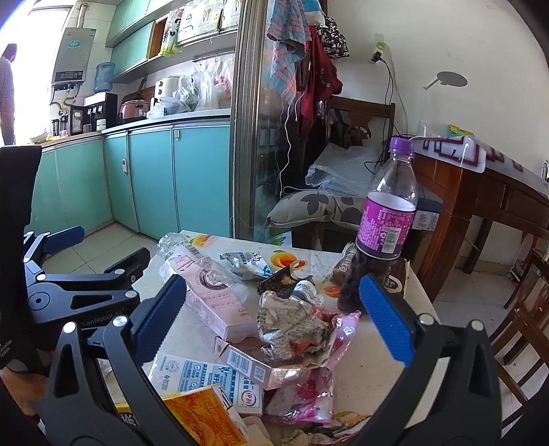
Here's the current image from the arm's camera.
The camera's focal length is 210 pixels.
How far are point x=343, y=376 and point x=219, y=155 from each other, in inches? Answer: Close to 32.9 in.
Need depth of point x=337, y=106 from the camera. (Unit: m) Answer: 1.016 m from the camera.
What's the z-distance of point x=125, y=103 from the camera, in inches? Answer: Close to 45.8 in.
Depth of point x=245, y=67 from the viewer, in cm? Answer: 45.4 cm.
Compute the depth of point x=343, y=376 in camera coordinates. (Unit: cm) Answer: It's roughly 18.2 cm from the lens.
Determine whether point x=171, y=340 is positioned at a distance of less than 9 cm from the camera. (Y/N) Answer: N
